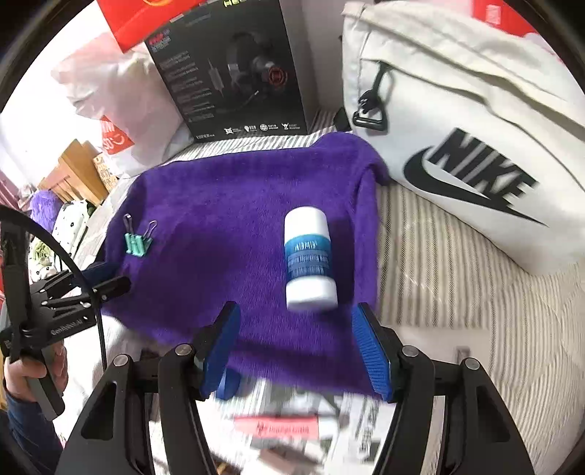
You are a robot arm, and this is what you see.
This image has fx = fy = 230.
- camera range to pixel [274, 209]: 228 millimetres
- pixel [436, 212] ↔ pixel [274, 209] distance: 169 millimetres
- nearest pick (the clip at [137, 241], the striped bedding at [450, 278]): the striped bedding
- camera depth of pixel [223, 226]: 230 millimetres
